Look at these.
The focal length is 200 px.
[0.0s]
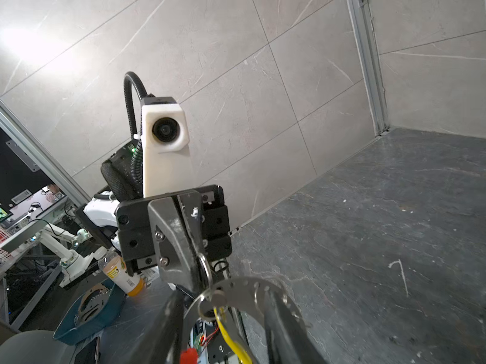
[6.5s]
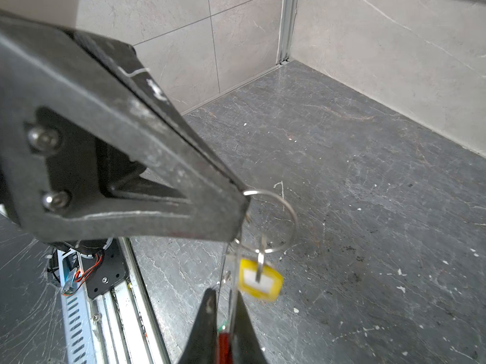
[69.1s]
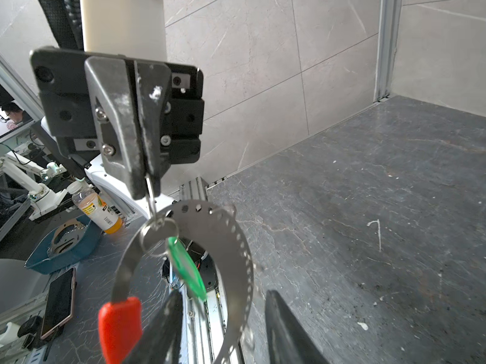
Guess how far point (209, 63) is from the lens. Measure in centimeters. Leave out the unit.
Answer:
58.9
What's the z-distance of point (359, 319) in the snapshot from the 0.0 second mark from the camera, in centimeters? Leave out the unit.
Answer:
37.3
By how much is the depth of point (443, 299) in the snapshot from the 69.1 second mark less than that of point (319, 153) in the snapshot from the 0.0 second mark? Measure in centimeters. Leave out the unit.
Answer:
48.2
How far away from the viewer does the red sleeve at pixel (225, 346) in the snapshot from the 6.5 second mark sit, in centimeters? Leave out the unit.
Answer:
6.3
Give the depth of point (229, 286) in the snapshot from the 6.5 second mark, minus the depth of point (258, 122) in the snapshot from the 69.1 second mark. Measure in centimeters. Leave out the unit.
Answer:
-36.8
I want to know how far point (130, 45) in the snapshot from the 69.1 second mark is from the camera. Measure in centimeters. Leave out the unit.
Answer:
12.6
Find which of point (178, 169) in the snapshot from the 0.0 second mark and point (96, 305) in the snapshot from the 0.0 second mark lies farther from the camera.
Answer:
point (96, 305) in the snapshot from the 0.0 second mark
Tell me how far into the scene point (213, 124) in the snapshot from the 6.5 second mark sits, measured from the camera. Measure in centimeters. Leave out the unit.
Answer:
58.1
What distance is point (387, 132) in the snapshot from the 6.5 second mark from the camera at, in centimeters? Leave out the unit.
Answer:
53.2
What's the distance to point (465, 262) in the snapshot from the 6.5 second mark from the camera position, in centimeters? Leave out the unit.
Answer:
36.8
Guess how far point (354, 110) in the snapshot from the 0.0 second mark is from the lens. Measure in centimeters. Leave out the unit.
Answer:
79.0
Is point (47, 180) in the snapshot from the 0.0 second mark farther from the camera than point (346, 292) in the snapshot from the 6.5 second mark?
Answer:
Yes.
